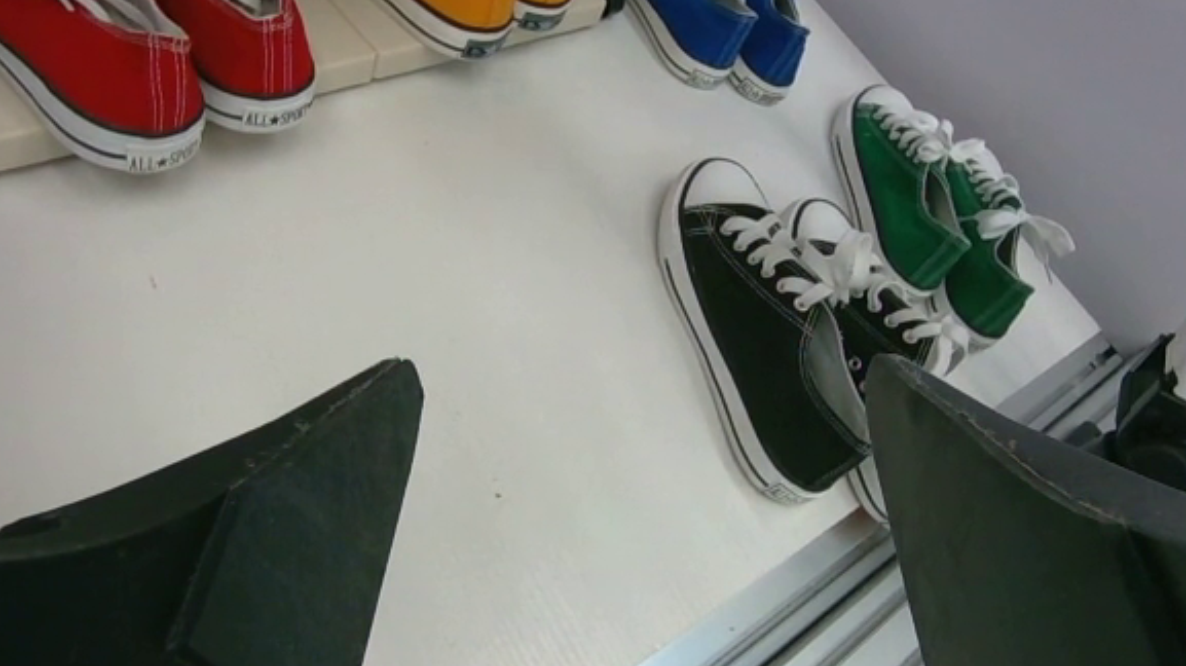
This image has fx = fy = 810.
Question: Is the black shoe at pixel 759,319 narrow enough to fit between gripper fingers that open to 4 centimeters?
Answer: nope

Question: which way should the green shoe at pixel 893,149 move sideways to be horizontally centered in the image? one word please.
Answer: left

Question: If someone slid the green shoe at pixel 893,149 over to the black shoe at pixel 759,319, would it travel up or down in the frame?
Answer: down

